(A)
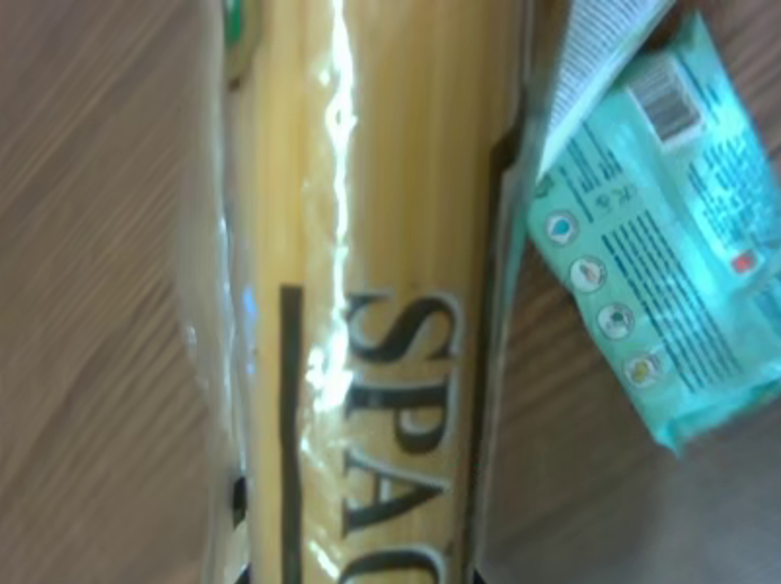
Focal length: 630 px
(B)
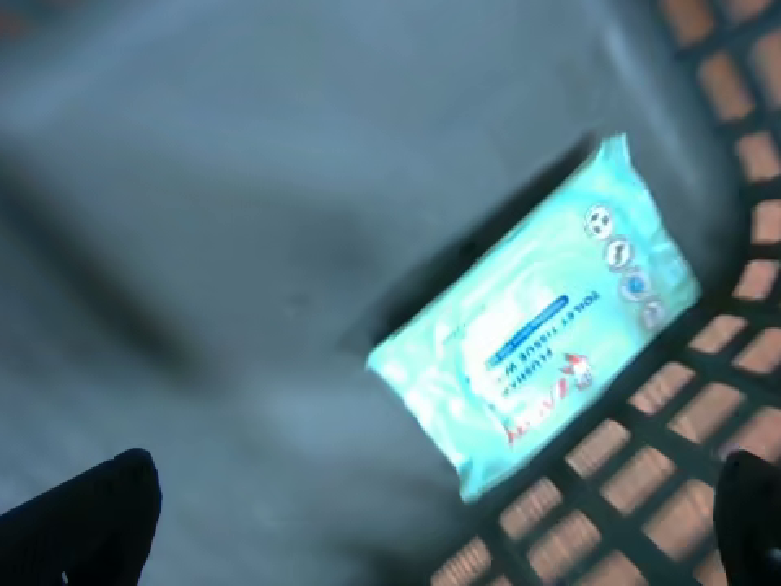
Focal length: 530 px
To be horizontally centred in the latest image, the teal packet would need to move left.
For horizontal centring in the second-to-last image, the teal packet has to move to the left.
